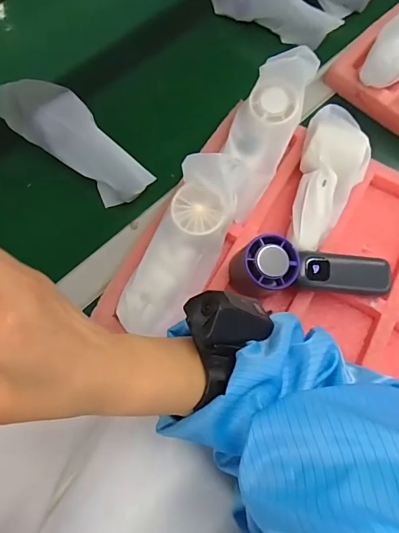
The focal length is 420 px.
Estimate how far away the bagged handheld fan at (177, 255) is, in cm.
41.4
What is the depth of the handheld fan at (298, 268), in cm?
42.1
